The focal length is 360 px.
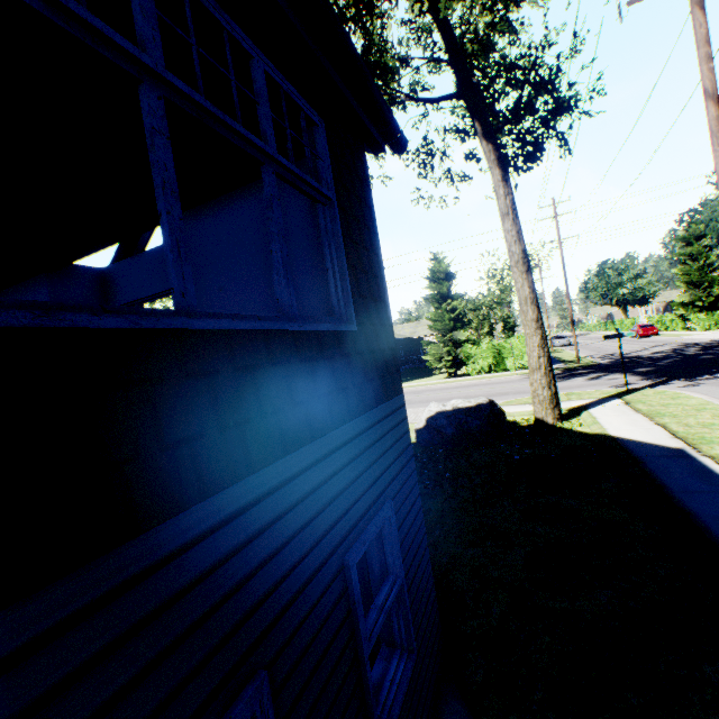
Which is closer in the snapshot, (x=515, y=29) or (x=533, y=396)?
(x=533, y=396)

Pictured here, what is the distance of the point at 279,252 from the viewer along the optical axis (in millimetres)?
2596

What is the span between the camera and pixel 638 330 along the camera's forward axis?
41594 millimetres

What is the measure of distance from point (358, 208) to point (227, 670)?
13.2 feet

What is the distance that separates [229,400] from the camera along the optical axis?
189 centimetres

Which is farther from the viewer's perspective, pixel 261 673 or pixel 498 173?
pixel 498 173

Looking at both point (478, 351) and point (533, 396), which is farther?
point (478, 351)

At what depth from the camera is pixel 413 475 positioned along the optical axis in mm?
4527

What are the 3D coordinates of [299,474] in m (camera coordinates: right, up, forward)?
(-0.39, -0.75, 2.35)

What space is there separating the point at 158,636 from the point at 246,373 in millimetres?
1190

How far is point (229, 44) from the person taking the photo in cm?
248

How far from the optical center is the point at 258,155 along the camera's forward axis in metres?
2.52

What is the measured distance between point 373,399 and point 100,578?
2676 mm

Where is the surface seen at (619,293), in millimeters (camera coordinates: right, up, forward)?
(45486, 11494, 62875)

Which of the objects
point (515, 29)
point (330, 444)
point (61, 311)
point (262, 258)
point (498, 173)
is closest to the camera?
point (61, 311)

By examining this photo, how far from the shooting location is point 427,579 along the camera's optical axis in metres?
4.42

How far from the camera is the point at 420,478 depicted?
8500mm

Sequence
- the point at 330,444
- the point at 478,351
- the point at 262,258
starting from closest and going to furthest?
1. the point at 330,444
2. the point at 262,258
3. the point at 478,351

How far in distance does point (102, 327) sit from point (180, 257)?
59 cm

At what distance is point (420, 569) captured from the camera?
4.25 meters

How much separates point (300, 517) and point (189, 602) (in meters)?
0.85

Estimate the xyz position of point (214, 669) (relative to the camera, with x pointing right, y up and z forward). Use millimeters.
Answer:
(-640, -1362, 1582)

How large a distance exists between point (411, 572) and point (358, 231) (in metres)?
3.81
